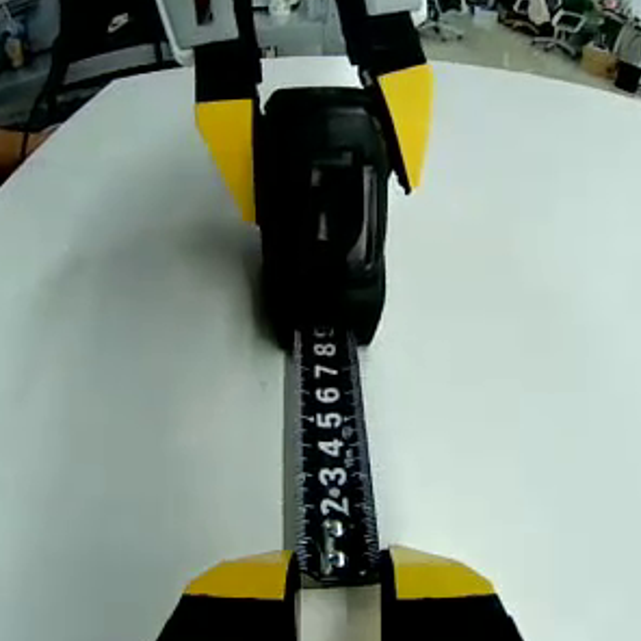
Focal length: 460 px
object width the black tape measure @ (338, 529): 2 centimeters
